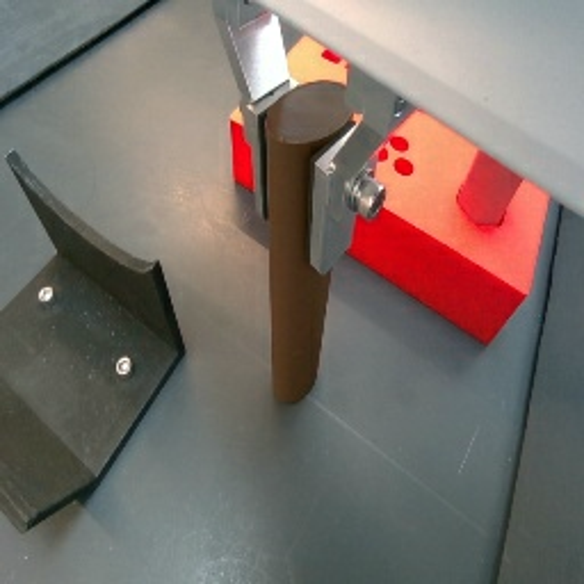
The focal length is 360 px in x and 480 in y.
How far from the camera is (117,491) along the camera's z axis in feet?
0.671

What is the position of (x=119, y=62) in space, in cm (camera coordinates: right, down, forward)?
(-18.4, -19.1, 39.1)

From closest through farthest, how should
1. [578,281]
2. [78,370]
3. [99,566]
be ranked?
[99,566] → [78,370] → [578,281]

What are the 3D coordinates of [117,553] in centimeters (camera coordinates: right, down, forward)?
(-9.1, 10.7, 19.2)

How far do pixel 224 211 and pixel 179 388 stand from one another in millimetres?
123

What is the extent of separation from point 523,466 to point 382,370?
91mm

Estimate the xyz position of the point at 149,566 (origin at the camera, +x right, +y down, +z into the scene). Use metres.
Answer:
(-0.073, 0.111, 0.189)

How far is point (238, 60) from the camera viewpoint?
12.7 cm

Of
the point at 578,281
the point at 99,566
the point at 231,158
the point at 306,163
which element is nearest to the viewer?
the point at 306,163

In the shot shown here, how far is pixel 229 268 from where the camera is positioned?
0.908 feet

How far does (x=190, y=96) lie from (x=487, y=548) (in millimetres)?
379

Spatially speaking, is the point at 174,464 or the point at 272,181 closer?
the point at 272,181

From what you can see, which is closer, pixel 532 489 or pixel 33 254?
pixel 532 489

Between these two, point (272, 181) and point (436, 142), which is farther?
point (436, 142)

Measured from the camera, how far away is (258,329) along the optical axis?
25.4 centimetres

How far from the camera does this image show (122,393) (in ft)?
0.730

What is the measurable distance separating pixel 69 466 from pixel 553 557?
257 millimetres

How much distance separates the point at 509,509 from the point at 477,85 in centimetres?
21.6

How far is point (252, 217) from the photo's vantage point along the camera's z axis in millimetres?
300

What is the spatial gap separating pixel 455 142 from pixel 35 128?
0.379 m

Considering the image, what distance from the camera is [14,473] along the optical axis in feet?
0.585

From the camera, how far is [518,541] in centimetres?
19.1

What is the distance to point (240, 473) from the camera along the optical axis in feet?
0.696
